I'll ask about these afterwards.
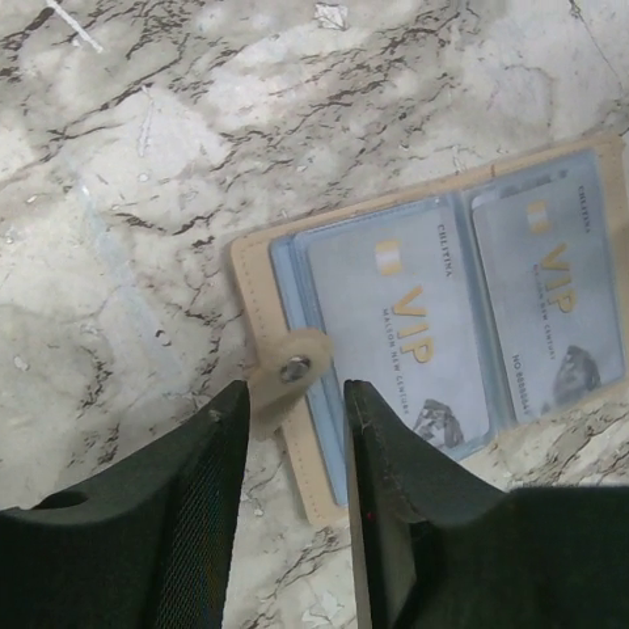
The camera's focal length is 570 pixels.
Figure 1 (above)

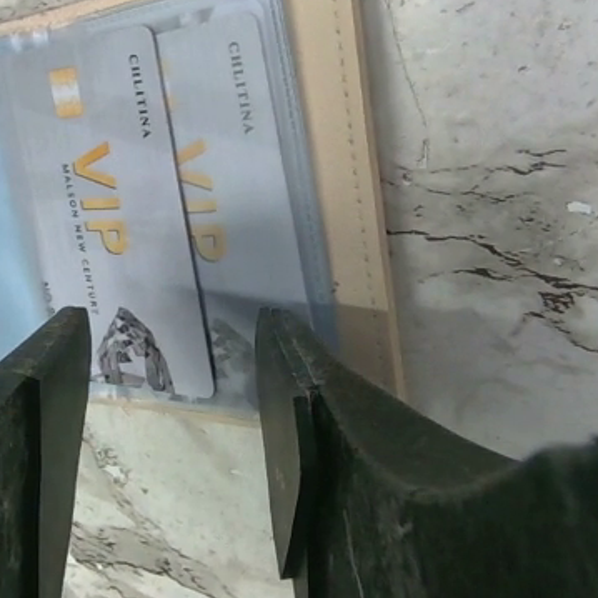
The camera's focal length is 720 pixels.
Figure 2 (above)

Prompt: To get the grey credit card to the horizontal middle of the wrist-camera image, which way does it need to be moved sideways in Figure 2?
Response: right

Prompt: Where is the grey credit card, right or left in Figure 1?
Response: right

